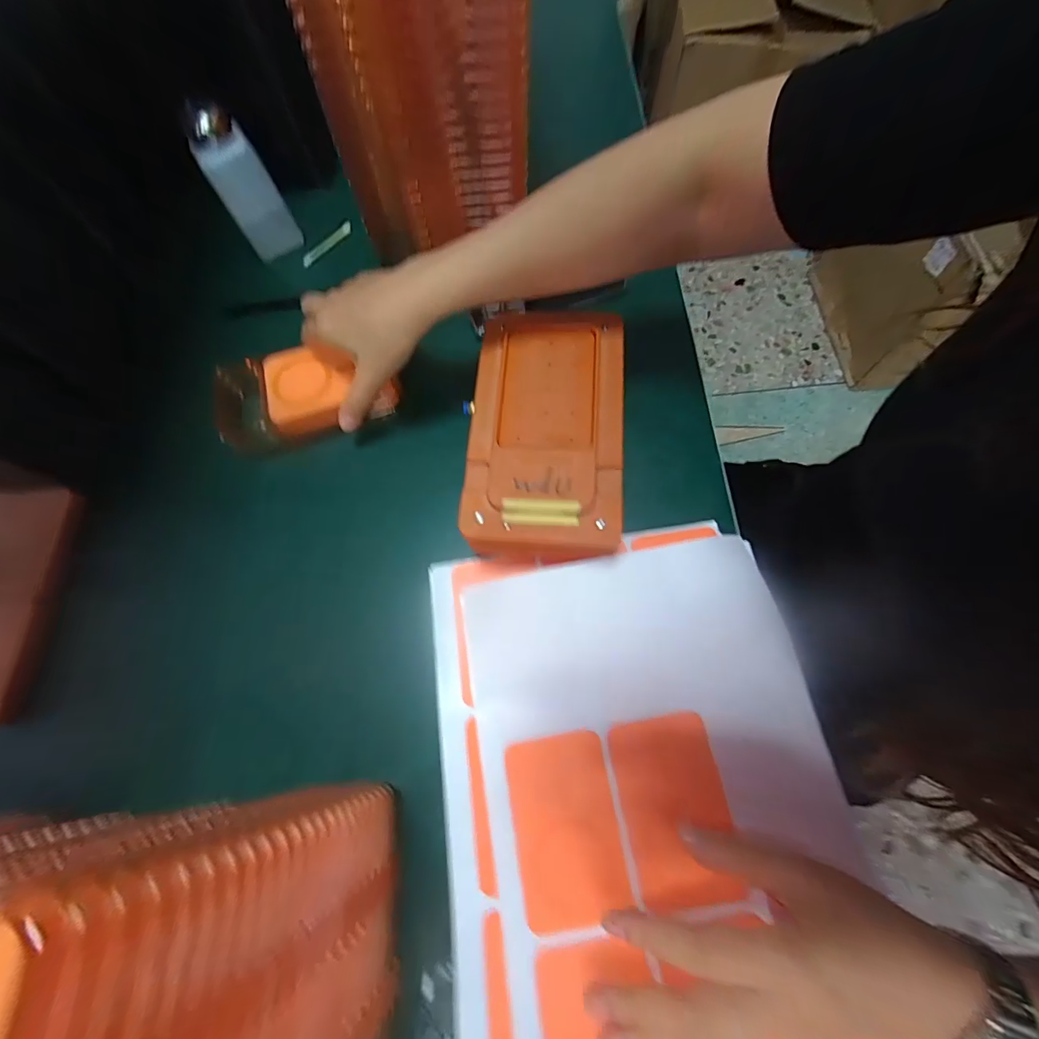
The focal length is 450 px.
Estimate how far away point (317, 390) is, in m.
0.40
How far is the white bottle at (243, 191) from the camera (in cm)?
45.9
